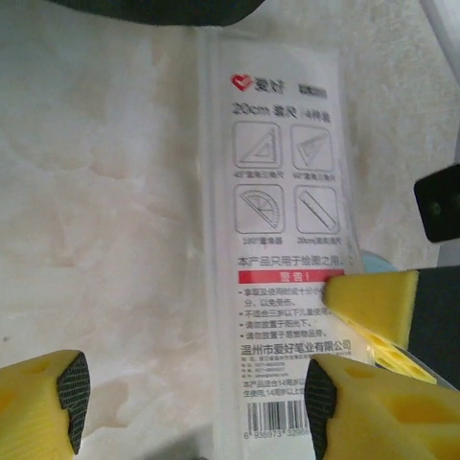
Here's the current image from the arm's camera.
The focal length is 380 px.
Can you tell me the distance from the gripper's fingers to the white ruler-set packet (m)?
0.102
